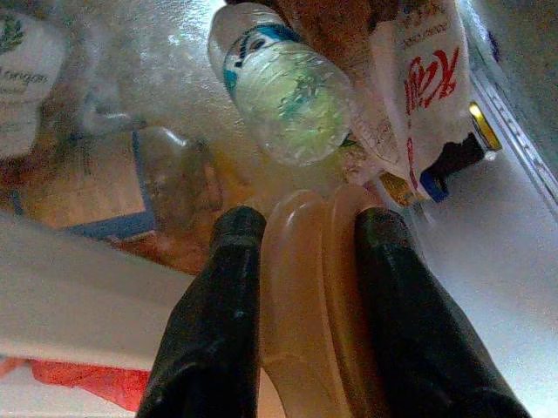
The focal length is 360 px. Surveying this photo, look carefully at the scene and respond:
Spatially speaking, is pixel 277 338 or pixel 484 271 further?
pixel 484 271

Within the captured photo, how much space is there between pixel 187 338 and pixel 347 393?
31 millimetres

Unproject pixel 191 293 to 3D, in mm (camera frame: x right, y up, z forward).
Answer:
(-17, -16, 68)

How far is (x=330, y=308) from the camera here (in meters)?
0.074

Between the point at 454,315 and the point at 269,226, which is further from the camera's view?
the point at 269,226

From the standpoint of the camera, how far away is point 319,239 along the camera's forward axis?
9.1cm

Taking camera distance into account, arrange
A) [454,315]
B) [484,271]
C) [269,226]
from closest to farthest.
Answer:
[454,315]
[269,226]
[484,271]

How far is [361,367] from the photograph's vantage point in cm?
6.6

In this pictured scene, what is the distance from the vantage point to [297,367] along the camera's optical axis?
74mm

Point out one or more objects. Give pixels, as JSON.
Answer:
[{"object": "water bottle", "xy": [283, 87]}]

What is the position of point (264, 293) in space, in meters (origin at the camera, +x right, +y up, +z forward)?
(-0.004, -0.020, 0.082)

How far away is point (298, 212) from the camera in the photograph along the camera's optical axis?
9.6 centimetres

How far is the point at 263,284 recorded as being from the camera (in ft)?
0.272

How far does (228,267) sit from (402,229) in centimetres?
4.3

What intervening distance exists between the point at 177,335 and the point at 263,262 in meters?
0.029

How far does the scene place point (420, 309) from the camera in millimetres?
61

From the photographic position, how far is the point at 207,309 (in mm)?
63
